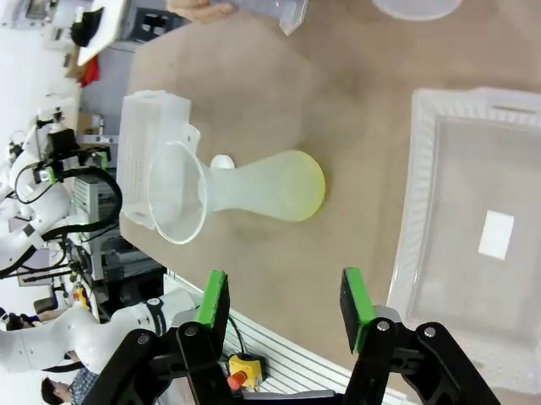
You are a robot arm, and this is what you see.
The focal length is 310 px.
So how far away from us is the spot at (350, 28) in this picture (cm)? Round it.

38 centimeters.

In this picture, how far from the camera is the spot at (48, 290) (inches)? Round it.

135 inches.

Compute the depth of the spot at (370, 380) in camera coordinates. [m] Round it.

0.08 meters.

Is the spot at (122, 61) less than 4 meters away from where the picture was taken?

Yep.

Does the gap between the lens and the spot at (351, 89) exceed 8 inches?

Yep.

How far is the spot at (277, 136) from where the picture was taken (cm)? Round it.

48 centimeters.

